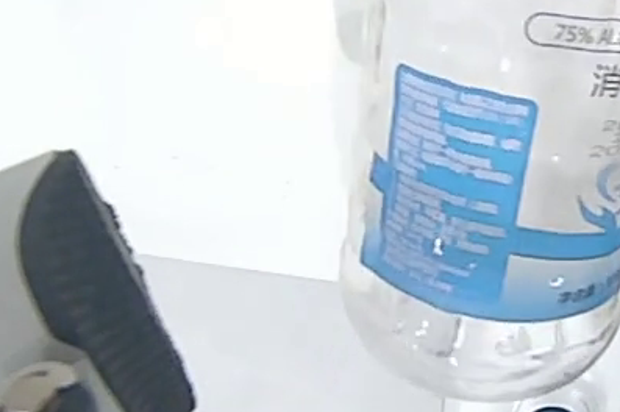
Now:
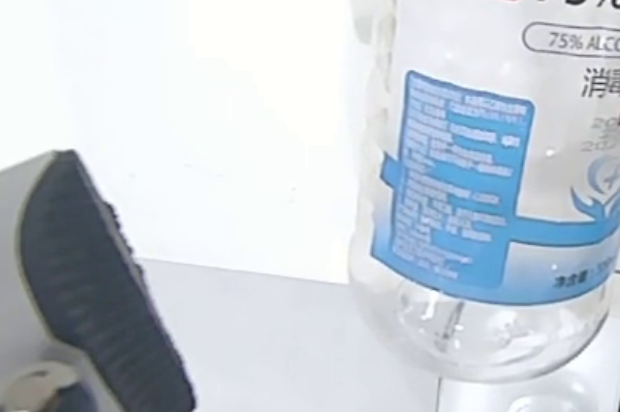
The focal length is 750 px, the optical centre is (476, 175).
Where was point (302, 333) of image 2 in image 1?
[310, 311]
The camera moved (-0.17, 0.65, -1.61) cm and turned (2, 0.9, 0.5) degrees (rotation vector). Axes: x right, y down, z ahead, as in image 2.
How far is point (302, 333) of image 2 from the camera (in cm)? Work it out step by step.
Same point in image 1: (310, 311)
Lens distortion: small
Corrected for the turn = (310, 311) rotated by (-2, -0.9, -0.5) degrees = (298, 340)
Disparity in y = 340 − 333 = 7 px, too small to triangulate
Estimated depth ≈ 106.8 cm
